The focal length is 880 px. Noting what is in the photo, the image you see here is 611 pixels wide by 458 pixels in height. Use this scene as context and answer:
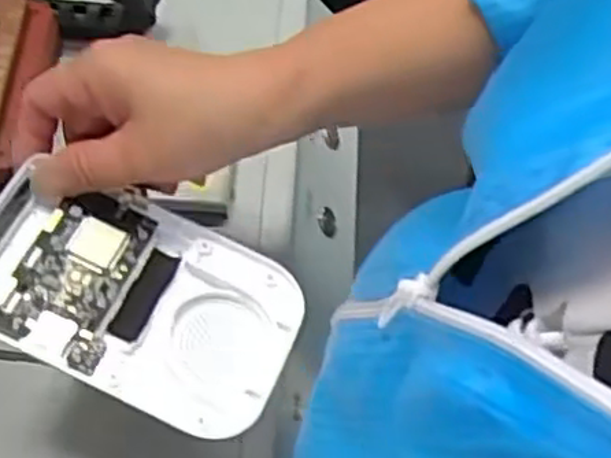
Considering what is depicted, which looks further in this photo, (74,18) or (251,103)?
(74,18)

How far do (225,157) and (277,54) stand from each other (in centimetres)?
5.7

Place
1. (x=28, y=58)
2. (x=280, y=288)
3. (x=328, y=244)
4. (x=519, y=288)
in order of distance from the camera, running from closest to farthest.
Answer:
(x=519, y=288), (x=280, y=288), (x=28, y=58), (x=328, y=244)

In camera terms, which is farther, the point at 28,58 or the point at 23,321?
the point at 28,58

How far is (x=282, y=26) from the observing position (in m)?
0.739

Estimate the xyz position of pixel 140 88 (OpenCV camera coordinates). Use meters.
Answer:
(-0.080, -0.068, 0.418)

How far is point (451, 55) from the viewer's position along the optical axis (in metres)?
0.412

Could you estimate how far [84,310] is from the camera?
1.397ft

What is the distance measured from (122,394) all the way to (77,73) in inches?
6.15

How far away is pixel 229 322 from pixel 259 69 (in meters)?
0.126

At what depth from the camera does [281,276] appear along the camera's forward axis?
45.1 cm

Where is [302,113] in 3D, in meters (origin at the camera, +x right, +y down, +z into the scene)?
(-0.002, -0.056, 0.421)

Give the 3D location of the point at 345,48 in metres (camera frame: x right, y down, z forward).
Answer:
(0.019, -0.083, 0.405)

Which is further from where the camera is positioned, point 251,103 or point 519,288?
point 251,103

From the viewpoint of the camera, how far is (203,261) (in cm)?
45.0

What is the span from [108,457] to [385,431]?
25.9 centimetres

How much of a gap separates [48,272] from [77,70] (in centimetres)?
10.1

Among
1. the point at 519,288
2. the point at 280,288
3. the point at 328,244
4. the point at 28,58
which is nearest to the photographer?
the point at 519,288

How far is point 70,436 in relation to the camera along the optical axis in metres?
0.493

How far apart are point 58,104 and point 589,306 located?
1.010 ft

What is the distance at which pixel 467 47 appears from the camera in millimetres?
409

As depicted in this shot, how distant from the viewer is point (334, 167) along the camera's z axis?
2.028ft

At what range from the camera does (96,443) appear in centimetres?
49.4
